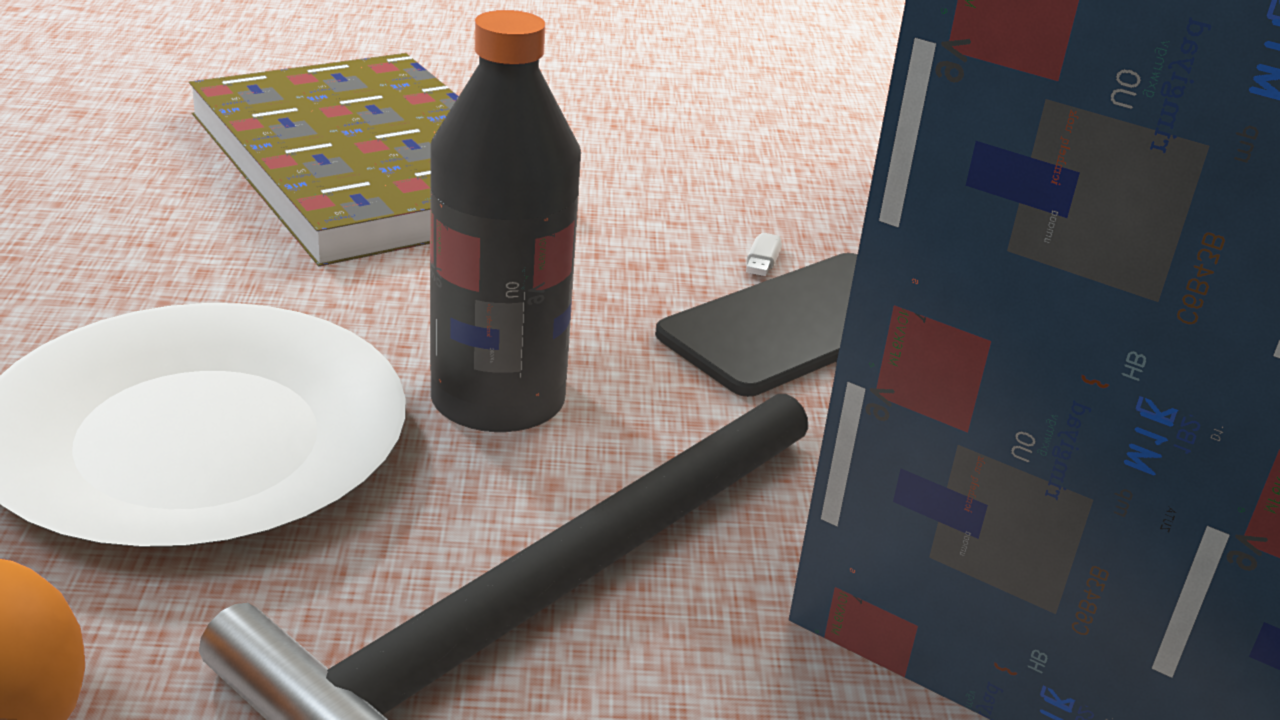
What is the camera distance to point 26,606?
0.46 meters

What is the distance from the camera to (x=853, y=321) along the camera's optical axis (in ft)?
1.62

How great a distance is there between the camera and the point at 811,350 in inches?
29.04

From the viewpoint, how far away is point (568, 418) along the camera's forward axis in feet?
2.24

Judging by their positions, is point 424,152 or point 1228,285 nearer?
point 1228,285

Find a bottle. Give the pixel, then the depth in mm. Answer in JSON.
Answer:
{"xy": [502, 237], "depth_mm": 610}

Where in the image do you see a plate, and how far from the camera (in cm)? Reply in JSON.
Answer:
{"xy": [193, 423], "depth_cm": 64.6}

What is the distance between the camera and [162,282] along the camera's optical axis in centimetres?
75.7

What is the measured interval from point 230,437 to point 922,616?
0.32m

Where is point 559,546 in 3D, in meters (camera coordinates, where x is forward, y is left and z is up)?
(0.562, 0.033, -0.075)

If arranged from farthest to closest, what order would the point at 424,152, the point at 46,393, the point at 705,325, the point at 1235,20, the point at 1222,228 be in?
the point at 424,152, the point at 705,325, the point at 46,393, the point at 1222,228, the point at 1235,20

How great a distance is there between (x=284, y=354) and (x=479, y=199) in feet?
0.51

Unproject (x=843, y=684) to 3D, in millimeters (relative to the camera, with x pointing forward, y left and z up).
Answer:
(545, -80, -127)

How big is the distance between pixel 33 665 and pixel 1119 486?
36.0 cm

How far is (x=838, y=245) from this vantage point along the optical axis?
86.0cm

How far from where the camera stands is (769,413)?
0.65 m

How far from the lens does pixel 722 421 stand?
690 mm

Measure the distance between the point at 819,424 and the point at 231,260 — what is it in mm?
343

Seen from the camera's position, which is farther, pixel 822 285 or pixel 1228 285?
pixel 822 285
